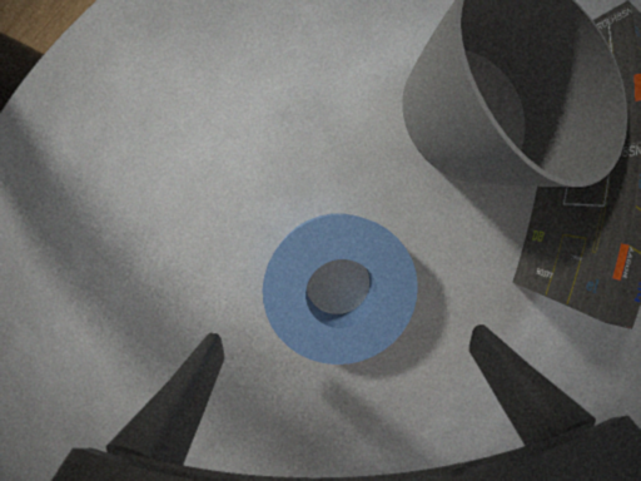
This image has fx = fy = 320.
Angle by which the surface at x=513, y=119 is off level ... 0°
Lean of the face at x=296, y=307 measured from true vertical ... 90°
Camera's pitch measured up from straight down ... 7°
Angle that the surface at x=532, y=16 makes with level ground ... 87°
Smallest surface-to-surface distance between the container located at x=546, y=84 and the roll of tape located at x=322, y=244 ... 4.0 cm
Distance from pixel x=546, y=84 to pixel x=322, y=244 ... 14.1 cm
